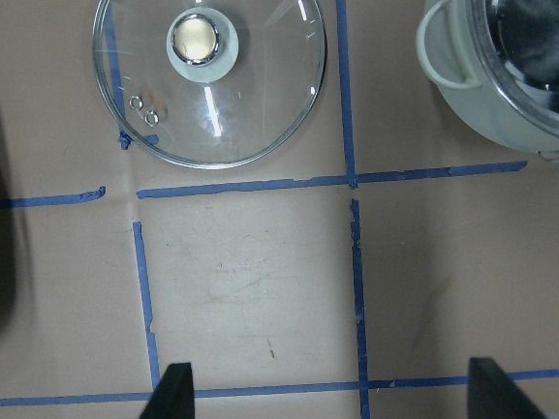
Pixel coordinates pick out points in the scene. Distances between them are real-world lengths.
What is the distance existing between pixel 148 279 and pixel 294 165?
209 mm

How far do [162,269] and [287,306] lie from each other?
0.15 metres

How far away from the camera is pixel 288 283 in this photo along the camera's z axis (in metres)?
0.50

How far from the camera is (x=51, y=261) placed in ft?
1.70

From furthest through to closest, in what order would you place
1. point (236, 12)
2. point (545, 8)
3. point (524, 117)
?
point (236, 12), point (545, 8), point (524, 117)

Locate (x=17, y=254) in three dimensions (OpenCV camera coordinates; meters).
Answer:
(-0.297, 0.051, 0.518)

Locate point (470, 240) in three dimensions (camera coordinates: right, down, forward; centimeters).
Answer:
(20.8, 3.4, 48.2)

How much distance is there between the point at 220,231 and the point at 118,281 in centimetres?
13.1

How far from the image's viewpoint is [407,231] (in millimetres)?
485

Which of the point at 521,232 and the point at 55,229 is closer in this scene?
the point at 521,232

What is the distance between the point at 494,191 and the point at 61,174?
471 millimetres

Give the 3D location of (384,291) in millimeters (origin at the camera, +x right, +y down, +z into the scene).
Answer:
(117, 92, 497)

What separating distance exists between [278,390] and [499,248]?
29.7 cm

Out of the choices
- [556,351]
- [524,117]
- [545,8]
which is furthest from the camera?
[556,351]

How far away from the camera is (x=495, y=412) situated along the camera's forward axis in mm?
124

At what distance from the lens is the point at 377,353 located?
509 millimetres

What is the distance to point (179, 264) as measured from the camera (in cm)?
50.8

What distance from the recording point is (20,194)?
507 millimetres

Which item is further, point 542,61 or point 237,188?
point 237,188

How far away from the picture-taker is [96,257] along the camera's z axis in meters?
0.51

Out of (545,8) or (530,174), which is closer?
(545,8)

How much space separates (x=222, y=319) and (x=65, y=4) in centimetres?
37.7

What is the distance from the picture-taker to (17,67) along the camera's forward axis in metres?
0.48
